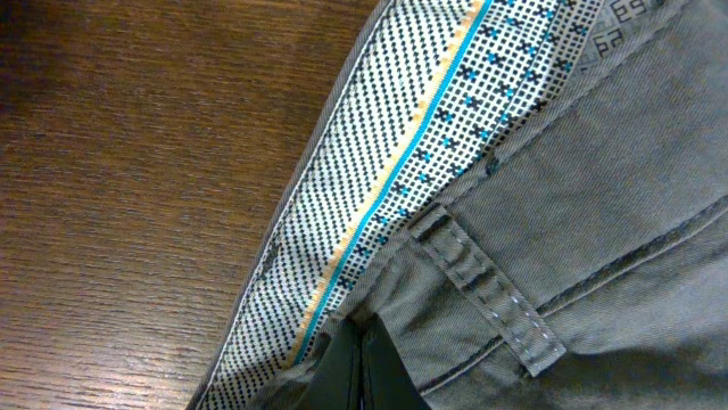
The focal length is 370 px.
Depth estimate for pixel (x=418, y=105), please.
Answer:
8.8 centimeters
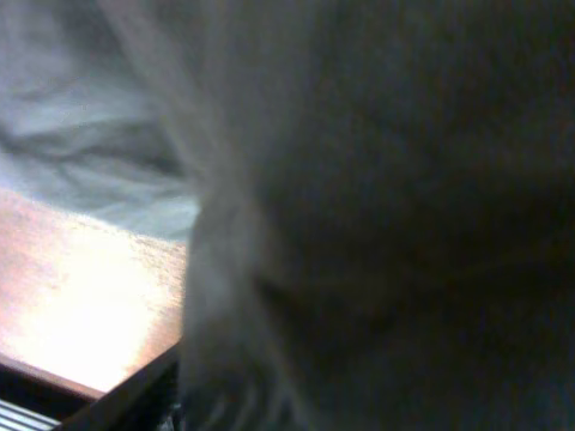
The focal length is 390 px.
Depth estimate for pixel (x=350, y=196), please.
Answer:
13.0 centimeters
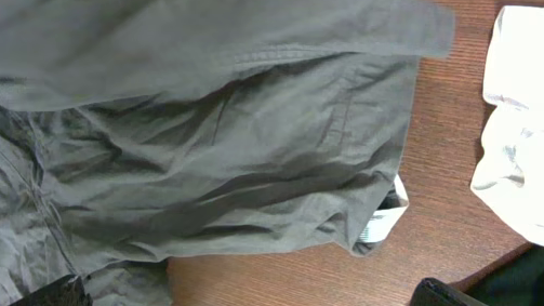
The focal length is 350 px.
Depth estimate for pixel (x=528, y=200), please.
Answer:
25.5 centimeters
